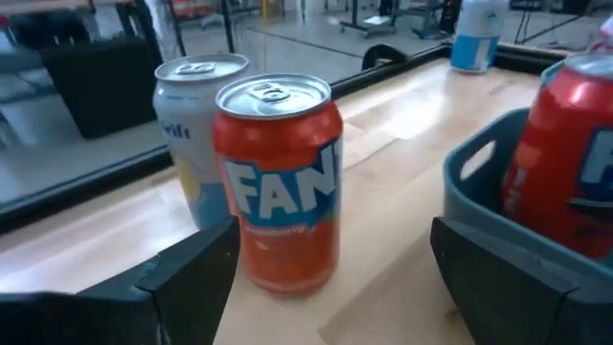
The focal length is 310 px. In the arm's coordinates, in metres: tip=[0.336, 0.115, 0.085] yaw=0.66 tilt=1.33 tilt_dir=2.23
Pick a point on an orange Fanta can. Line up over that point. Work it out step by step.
Orange Fanta can: at (278, 181)
Going straight down, the gripper lands: below the picture
Gap right in the picture ≈ -0.023 m
Gap up in the picture ≈ 0.033 m
Picture right, in the arm's axes = (cos(yaw), sin(yaw)) = (cos(0.66), sin(0.66)) = (0.790, 0.613)
Picture up, in the arm's axes = (-sin(yaw), cos(yaw)) = (-0.613, 0.790)
Move = gap right × picture right + gap up × picture up = -0.023 × (0.790, 0.613) + 0.033 × (-0.613, 0.790) = (-0.038, 0.012) m
Target = tip + move = (0.336, 0.115) + (-0.038, 0.012) = (0.298, 0.127) m
Distance to move = √((-0.038)² + 0.012²) = 0.040 m
Lined up to begin with (within 0.02 m)? 0.040 ≥ 0.02, so no
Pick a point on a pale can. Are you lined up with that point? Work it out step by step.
Pale can: at (196, 124)
Going straight down, the gripper lands: below the picture
Gap right in the picture ≈ -0.075 m
Gap up in the picture ≈ 0.085 m
Picture right, in the arm's axes = (cos(yaw), sin(yaw)) = (cos(0.66), sin(0.66)) = (0.790, 0.613)
Picture up, in the arm's axes = (-sin(yaw), cos(yaw)) = (-0.613, 0.790)
Move = gap right × picture right + gap up × picture up = -0.075 × (0.790, 0.613) + 0.085 × (-0.613, 0.790) = (-0.111, 0.021) m
Target = tip + move = (0.336, 0.115) + (-0.111, 0.021) = (0.225, 0.136) m
Distance to move = √((-0.111)² + 0.021²) = 0.113 m
Lined up (within 0.02 m)? 0.113 ≥ 0.02, so no
